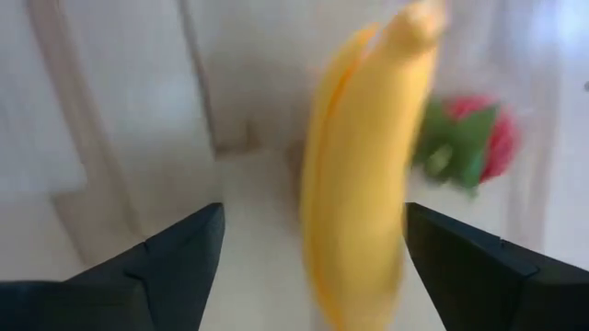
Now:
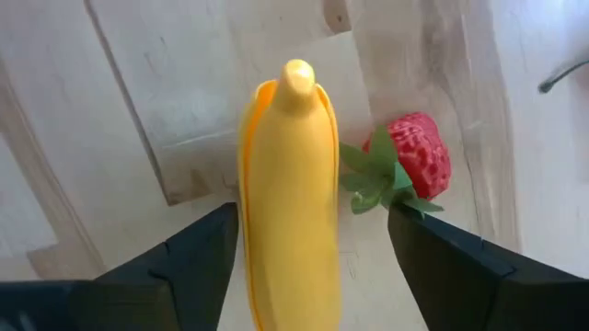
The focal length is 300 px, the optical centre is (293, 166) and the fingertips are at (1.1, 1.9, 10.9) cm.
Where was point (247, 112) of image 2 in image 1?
[341, 57]
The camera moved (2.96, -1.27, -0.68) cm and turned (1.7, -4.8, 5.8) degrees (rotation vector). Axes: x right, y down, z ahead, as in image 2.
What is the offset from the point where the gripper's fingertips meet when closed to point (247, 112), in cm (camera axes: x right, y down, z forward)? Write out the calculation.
In image 1: (341, 57)
Lens distortion: small
Without the rotation = (341, 57) rotated by (-1.7, 4.8, -5.8) degrees = (356, 60)
Disparity in x = 356 - 247 = 109 px
Pixels from centre = 356 - 293 = 63 px
Depth = (focal length · move right - pixels from centre · move ahead) / disparity = (300 · 2.96 - 63 · (-0.68)) / 109 = (888 - (-42.84)) / 109 = 930.84 / 109 = 8.5 cm
Right of the camera = (x - centre x) · depth / focal length = (247 - 293) · 8.5 / 300 = -1.3 cm
Down from the camera = (y - centre y) · depth / focal length = (112 - 166) · 8.5 / 300 = -1.5 cm
Offset = (right, down, depth) - fingertips = (-1.3, -1.5, 8.5) - (1.1, 1.9, 10.9) = (-2.4, -3.4, -2.4) cm
Between the fingers? no
